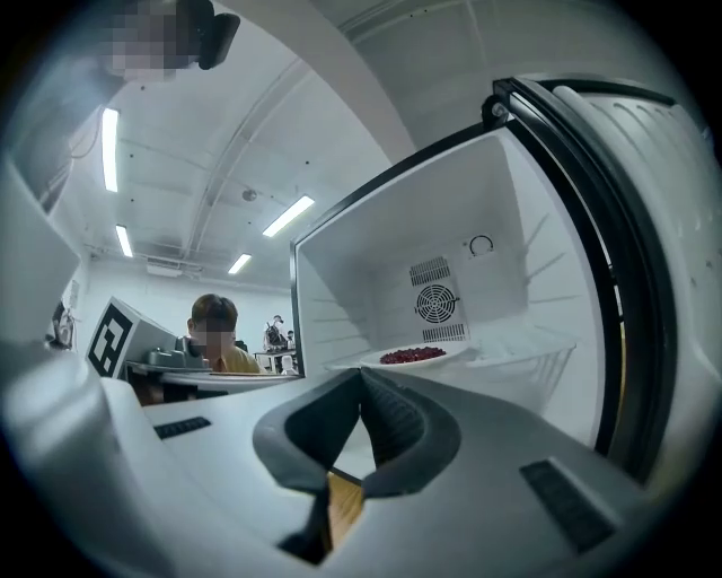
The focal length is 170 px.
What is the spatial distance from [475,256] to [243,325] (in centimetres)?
538.0

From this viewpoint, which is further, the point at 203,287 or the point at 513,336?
the point at 203,287

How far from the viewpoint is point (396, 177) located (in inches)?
7.64

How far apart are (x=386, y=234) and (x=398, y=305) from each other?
0.568ft

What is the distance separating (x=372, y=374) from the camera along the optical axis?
0.097m

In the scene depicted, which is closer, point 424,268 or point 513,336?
point 513,336

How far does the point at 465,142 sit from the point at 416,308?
0.312 m

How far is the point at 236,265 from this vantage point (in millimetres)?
3548

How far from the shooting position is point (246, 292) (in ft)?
15.253

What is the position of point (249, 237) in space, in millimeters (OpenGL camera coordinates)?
(-2623, 1161, -3502)

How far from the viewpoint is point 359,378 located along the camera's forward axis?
0.099 meters

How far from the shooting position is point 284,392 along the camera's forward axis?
2.77 inches

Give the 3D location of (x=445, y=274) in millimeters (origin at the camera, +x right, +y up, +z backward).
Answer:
(176, 26, -337)

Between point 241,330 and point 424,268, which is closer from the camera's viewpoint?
point 424,268

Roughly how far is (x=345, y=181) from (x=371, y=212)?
304.0cm

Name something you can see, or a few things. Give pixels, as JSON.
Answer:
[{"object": "plate", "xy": [414, 358]}]

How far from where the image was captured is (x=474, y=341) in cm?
28.9

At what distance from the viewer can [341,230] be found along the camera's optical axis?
28.1 centimetres
